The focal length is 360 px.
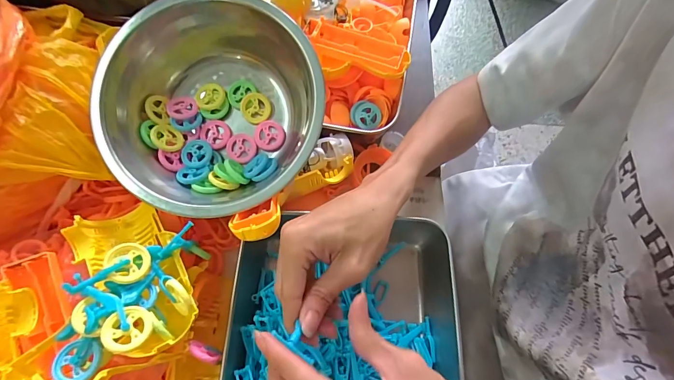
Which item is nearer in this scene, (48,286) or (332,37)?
(48,286)

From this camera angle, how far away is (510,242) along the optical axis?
1.387ft

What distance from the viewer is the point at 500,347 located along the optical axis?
391mm

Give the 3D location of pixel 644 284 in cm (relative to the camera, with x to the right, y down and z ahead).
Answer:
(21.1, 6.5, 24.5)

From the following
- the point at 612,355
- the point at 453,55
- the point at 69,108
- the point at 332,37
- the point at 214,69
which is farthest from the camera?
the point at 453,55

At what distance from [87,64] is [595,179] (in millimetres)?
507

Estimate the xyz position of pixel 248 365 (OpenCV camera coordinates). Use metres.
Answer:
(-0.076, 0.151, 0.309)

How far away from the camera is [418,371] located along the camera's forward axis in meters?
0.22

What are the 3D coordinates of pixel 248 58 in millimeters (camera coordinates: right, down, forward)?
(-89, -132, 360)

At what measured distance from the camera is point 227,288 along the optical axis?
35.6 centimetres

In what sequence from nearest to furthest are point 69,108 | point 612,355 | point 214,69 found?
point 612,355 → point 69,108 → point 214,69

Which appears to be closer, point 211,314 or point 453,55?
point 211,314

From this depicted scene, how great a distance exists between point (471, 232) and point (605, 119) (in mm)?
211

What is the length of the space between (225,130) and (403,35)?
0.23m

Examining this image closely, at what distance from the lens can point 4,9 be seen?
0.29 metres

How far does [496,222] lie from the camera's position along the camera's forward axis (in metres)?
0.46

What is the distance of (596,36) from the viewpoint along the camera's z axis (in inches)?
11.50

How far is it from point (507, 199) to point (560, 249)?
3.84 inches

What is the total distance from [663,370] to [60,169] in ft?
1.54

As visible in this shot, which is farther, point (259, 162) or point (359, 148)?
point (359, 148)

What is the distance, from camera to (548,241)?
16.42 inches

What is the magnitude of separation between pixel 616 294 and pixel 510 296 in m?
0.11

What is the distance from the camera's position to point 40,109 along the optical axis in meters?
0.29
